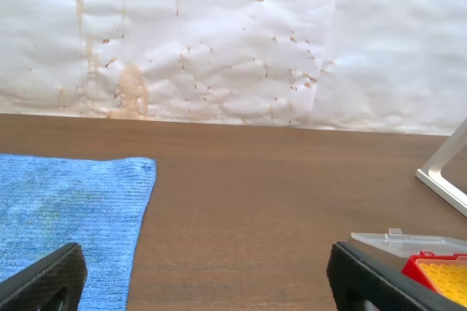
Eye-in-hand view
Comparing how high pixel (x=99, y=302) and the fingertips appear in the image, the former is lower.
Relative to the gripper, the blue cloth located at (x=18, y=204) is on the left.
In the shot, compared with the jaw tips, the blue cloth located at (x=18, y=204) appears higher.
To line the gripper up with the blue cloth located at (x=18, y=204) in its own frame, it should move 25 centimeters left and 14 centimeters down.
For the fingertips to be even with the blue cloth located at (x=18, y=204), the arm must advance 20 centimeters.
